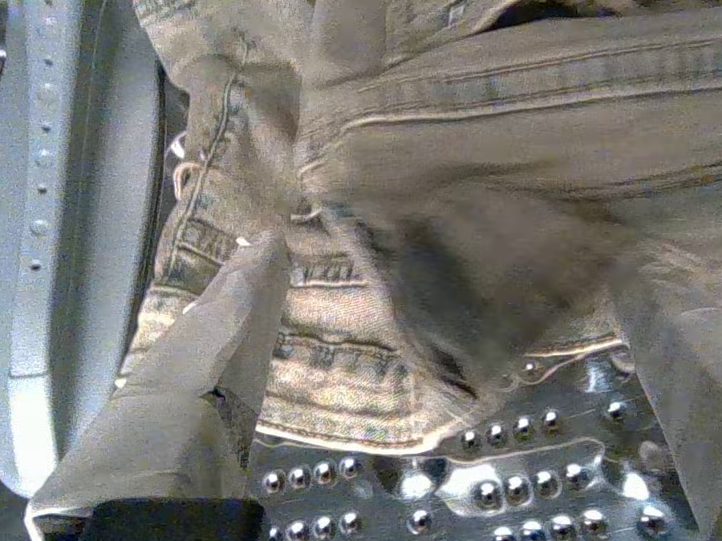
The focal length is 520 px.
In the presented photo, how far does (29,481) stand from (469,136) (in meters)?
0.220

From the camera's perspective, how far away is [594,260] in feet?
0.556

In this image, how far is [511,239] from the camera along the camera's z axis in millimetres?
177

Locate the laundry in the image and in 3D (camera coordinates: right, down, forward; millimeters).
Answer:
(501,191), at (50, -28, 182)

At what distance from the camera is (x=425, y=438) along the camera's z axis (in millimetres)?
191

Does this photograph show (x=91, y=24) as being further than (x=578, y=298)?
Yes

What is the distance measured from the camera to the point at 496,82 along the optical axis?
0.576ft

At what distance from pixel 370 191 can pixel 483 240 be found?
4.3 cm

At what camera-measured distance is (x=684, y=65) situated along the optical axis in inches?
6.49

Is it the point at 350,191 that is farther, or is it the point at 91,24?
the point at 91,24

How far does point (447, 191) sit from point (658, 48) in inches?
3.28

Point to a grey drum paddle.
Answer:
[67,239]

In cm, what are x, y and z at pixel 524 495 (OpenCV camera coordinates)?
(6.0, 8.2, 18.4)

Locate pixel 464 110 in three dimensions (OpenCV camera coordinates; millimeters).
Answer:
(35, -55, 177)

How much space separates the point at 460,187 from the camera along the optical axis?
0.603ft

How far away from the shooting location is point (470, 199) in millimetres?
182

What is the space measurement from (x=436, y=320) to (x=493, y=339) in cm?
2.1

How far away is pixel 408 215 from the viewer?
18.6cm
